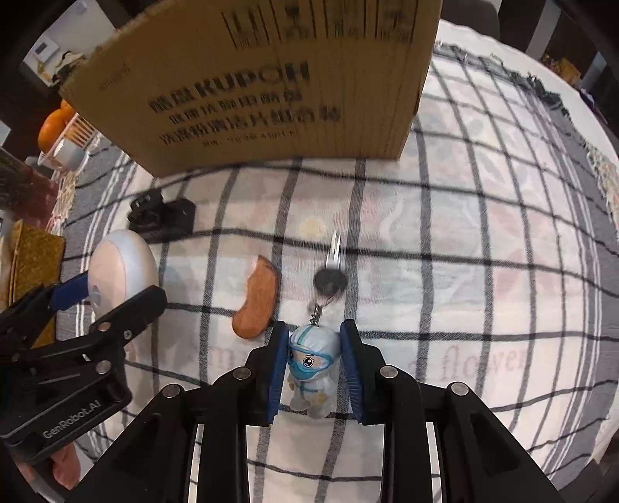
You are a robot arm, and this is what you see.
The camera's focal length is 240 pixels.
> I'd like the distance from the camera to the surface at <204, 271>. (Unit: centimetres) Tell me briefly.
Estimated at 17.1 cm.
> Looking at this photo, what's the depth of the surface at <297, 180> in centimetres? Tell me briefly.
Roughly 17.7 cm from the viewpoint.
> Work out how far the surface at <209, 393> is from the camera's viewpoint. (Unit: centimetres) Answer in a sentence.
The camera is 6.5 cm from the surface at <209, 393>.
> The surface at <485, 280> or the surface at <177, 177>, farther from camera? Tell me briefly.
the surface at <177, 177>
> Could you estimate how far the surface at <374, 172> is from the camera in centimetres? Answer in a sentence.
It's roughly 17.1 cm from the lens.
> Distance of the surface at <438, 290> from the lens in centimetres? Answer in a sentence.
I'd say 14.9 cm.
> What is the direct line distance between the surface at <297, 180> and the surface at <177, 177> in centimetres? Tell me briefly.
Estimated: 12.3 cm.
